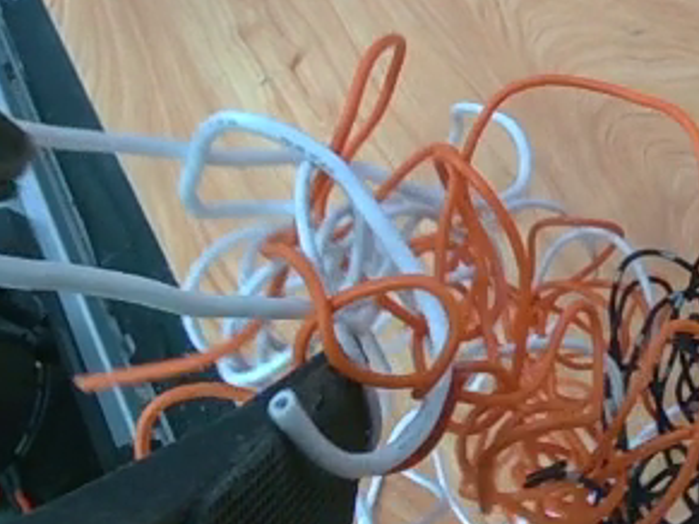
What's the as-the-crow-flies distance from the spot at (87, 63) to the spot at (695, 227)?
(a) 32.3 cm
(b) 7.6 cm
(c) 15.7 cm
a

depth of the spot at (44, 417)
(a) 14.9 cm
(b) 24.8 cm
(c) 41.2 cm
c

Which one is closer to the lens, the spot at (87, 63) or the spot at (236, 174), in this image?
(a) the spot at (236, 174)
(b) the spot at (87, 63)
a

